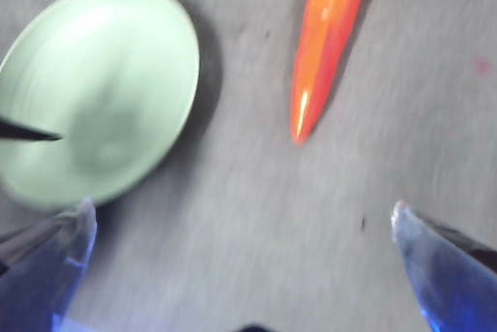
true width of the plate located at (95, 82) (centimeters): 20.3
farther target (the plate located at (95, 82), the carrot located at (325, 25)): plate
